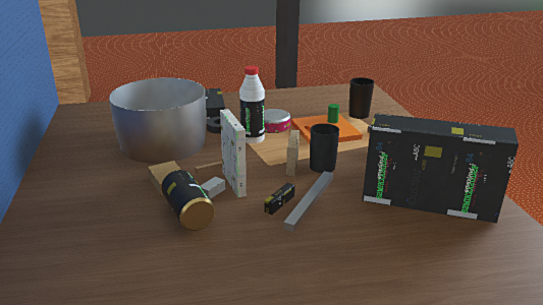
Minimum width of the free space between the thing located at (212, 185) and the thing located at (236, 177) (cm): 1.4
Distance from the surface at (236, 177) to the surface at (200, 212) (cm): 12.8
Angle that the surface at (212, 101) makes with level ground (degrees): 0
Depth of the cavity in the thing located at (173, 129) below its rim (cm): 12.8
